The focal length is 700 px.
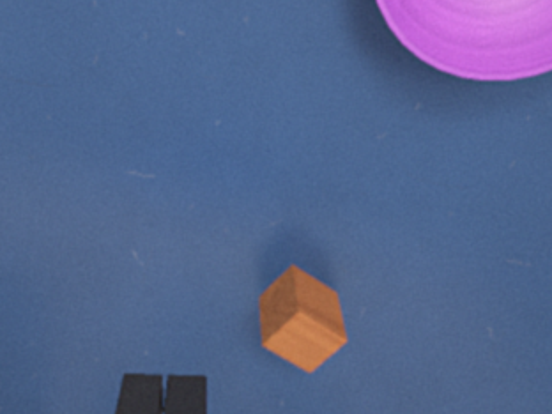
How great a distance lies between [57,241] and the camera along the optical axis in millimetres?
471

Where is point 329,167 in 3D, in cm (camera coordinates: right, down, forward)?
(3.4, -2.6, 45.3)

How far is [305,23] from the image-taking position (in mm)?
399

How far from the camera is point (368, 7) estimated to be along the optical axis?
0.40 m

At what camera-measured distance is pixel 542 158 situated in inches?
18.09

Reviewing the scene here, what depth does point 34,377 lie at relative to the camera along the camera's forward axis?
540mm

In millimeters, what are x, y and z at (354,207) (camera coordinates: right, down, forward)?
(52, 0, 471)

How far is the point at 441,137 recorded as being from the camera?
17.56 inches

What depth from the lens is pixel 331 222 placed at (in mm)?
476

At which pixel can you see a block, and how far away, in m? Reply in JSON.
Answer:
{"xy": [301, 319], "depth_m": 0.453}

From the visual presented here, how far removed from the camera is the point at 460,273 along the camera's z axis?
0.51 m
